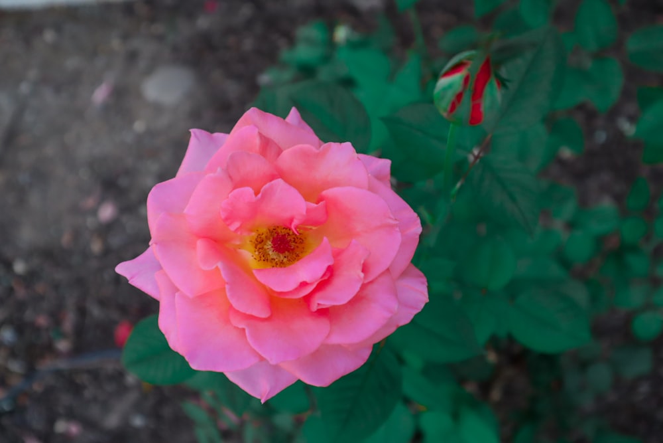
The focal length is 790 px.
0.048 metres wide hole, the red and white rose bud near (x=461, y=85) pass or not
Reply YES or NO.
Answer: YES
How far apart are the red and white rose bud near (x=461, y=85) and the green leaf near (x=530, y=84) in real space, point to point?
Answer: 0.057 metres
